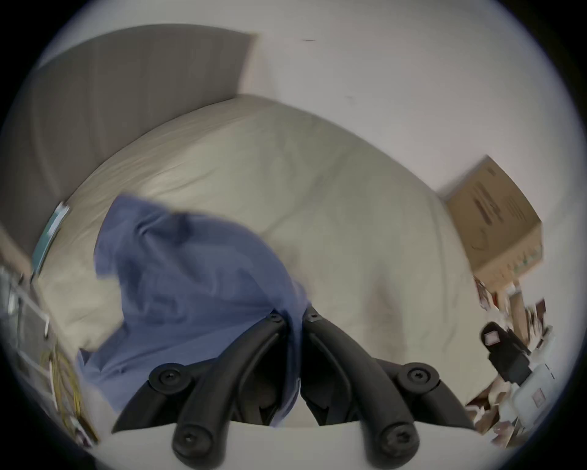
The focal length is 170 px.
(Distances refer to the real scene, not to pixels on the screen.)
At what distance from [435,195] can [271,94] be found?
1.143 m

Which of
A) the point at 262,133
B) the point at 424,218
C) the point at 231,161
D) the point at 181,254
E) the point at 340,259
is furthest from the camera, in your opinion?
the point at 424,218

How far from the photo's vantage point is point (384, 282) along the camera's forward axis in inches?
12.30

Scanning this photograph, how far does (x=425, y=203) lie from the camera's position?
2.174 ft

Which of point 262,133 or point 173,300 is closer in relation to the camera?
point 173,300

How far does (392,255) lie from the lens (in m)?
0.365

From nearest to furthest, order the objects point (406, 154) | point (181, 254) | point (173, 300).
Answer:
point (173, 300) → point (181, 254) → point (406, 154)

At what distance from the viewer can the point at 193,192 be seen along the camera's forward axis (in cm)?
28.2

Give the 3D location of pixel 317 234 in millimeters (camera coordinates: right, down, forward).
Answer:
(44, -2, 320)

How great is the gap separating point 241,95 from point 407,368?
109.3 cm

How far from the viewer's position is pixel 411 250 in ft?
1.327

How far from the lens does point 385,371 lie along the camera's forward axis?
0.049 m

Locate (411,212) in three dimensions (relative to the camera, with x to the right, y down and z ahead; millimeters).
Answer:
(426, -85, 531)

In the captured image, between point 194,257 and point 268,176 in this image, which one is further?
point 268,176

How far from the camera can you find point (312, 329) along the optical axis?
0.079 metres

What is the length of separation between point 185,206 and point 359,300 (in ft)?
1.119

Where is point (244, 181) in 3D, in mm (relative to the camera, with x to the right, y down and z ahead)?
(-100, -110, 335)

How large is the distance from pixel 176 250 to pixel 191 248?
0.026 metres

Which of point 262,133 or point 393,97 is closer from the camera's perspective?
point 262,133

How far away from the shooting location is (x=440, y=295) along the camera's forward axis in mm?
354

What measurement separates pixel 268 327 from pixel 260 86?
1.066m

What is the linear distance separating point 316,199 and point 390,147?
0.767 metres

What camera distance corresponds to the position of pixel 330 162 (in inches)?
19.65
